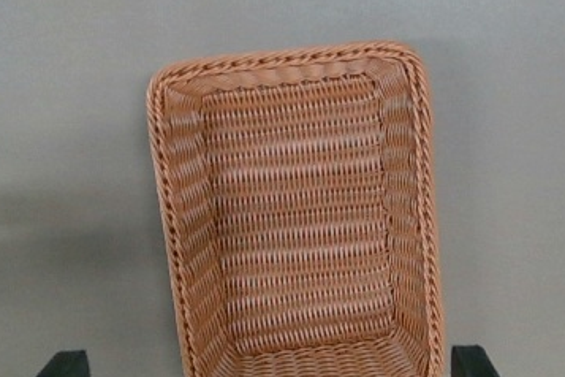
> Robot, is the basket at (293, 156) under 8 inches from your finger tips?
No
